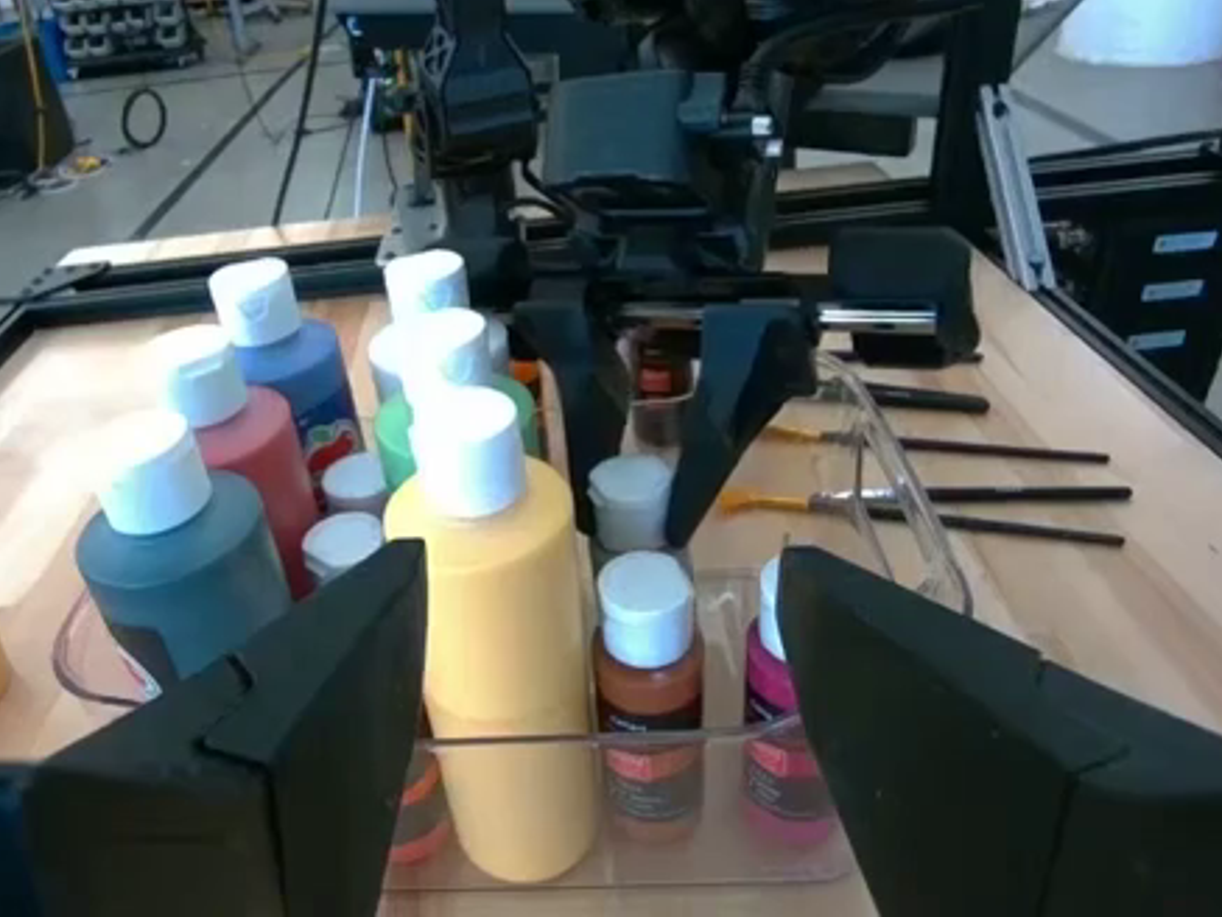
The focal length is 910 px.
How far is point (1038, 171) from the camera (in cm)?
70.4
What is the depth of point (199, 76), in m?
5.27
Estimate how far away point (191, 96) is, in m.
5.01
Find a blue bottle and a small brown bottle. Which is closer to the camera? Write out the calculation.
Blue bottle: pixel (286, 345), depth ≈ 31.7 cm
Small brown bottle: pixel (647, 638), depth ≈ 25.1 cm
Compare the depths: 25.1 < 31.7
Answer: small brown bottle
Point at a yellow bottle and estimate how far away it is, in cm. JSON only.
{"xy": [479, 501], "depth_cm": 22.1}
